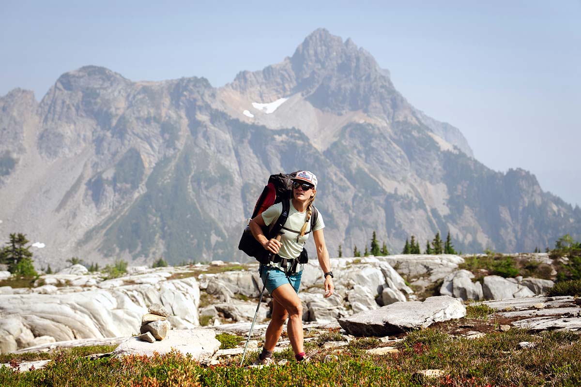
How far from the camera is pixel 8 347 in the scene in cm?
2020

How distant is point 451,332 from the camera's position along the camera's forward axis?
1155 centimetres

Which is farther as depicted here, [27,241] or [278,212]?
[27,241]

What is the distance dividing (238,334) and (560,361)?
12.5 metres

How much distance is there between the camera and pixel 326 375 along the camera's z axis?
6547mm

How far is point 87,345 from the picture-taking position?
17125 millimetres

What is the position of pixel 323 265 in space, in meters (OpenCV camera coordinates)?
(0.75, 1.66, 8.69)

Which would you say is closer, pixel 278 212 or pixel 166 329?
pixel 278 212

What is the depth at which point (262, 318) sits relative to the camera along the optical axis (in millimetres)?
30234

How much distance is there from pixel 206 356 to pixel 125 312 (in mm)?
18032

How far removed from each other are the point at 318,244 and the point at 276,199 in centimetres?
142

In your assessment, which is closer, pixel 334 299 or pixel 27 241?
pixel 334 299

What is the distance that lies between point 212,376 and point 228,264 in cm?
4704

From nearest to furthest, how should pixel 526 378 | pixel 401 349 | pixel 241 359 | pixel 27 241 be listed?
pixel 526 378
pixel 241 359
pixel 401 349
pixel 27 241

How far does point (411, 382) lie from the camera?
6.65 metres

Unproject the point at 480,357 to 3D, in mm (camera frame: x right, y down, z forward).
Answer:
(4080, 3529, 8109)

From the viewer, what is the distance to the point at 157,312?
42.0 ft

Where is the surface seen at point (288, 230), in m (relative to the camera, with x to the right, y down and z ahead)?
(-0.04, 0.78, 8.02)

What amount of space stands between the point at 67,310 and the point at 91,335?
219 cm

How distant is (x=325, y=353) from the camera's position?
9406 millimetres

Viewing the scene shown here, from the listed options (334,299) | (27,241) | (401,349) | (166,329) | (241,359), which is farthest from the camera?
(27,241)

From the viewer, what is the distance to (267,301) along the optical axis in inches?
1361

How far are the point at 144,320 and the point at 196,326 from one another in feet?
52.2
